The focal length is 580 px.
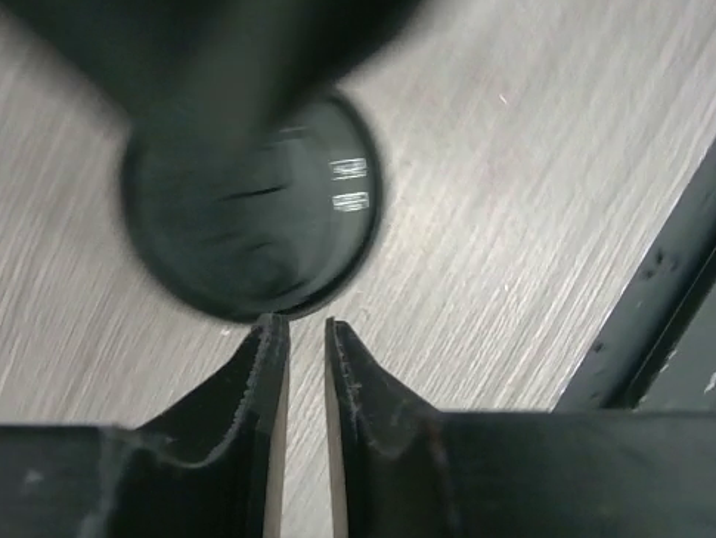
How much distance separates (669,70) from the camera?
0.292 meters

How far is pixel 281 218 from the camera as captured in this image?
17.4cm

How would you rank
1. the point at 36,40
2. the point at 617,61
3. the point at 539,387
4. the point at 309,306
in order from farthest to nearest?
the point at 539,387
the point at 617,61
the point at 309,306
the point at 36,40

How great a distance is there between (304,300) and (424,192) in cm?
12.2

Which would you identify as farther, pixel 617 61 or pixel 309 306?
pixel 617 61

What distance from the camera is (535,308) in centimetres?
30.6

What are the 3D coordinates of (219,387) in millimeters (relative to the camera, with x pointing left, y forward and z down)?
(23, 94, 19)

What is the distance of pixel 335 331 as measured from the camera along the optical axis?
0.127 metres

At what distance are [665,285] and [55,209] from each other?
31.3cm

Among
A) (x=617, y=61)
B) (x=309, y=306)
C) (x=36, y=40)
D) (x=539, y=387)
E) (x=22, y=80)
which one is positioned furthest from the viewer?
(x=539, y=387)

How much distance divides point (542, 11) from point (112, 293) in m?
0.246

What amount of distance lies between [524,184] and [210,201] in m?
0.177

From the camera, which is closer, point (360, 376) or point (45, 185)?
point (360, 376)

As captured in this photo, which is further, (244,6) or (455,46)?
(455,46)

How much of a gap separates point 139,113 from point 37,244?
197 millimetres

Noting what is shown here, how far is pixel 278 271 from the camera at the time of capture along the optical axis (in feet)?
0.585

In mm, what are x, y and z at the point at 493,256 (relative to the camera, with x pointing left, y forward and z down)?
(-68, 298, -6)

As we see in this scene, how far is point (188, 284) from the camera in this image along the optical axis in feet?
0.579

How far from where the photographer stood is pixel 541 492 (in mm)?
33

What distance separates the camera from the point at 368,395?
0.092 m

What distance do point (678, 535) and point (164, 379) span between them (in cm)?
28.1

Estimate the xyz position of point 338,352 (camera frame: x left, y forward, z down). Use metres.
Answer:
(0.004, 0.114, 0.016)

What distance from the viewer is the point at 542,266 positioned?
302mm
